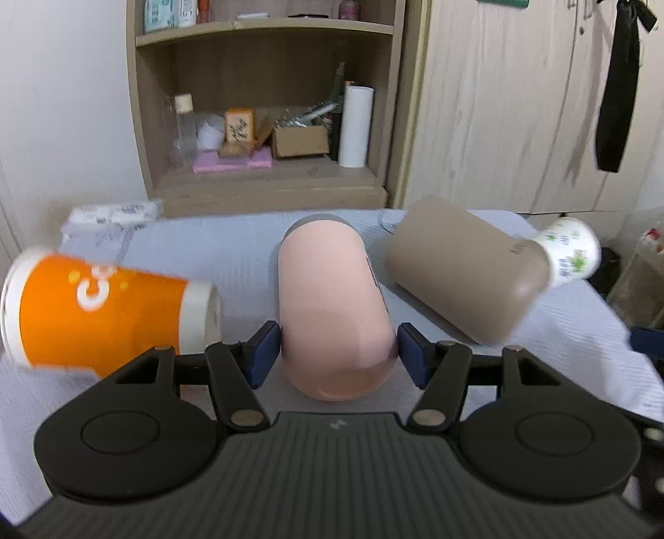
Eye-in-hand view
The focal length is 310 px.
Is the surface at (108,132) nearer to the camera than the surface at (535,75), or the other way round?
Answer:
The surface at (535,75)
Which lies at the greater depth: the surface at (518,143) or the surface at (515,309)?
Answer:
The surface at (518,143)
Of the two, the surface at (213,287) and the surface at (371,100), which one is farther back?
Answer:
The surface at (371,100)
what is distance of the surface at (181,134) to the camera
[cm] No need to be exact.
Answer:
Roughly 61 cm
